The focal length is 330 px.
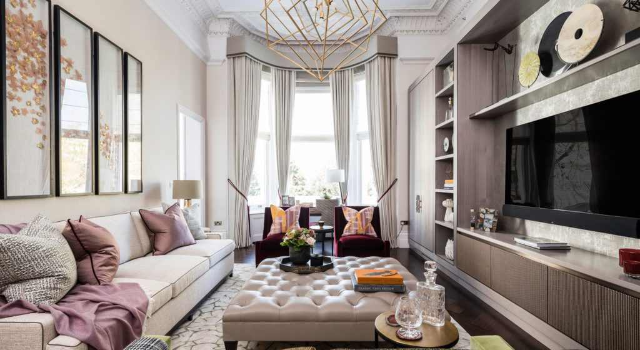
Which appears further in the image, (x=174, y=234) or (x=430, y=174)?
(x=430, y=174)

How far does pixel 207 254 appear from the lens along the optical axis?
3.18m

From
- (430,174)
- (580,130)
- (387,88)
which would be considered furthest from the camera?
(387,88)

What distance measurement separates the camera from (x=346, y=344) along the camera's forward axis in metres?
2.27

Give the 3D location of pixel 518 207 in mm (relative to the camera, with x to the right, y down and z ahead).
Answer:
(1876, 304, 3080)

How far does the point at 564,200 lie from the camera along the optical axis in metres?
2.54

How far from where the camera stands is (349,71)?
20.1ft

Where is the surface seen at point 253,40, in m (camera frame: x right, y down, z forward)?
(-1.17, -2.35, 5.71)

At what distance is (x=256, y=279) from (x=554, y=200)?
2485 mm

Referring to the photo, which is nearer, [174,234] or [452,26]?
[174,234]

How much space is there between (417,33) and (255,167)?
3.76 m

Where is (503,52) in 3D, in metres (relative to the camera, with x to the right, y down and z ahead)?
(2.03, -1.35, 3.61)

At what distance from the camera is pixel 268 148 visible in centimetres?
648

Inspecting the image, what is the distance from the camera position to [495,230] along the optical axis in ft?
11.0

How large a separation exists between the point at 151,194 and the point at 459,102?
3734 millimetres

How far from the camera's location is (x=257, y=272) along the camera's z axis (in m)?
2.74

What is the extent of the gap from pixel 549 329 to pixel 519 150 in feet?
5.14

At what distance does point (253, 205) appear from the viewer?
6.29 m

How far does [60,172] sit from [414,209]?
14.9ft

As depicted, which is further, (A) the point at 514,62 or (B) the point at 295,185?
(B) the point at 295,185

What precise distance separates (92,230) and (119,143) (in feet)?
4.40

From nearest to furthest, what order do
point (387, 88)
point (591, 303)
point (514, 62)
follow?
point (591, 303), point (514, 62), point (387, 88)

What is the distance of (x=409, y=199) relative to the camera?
18.3 ft
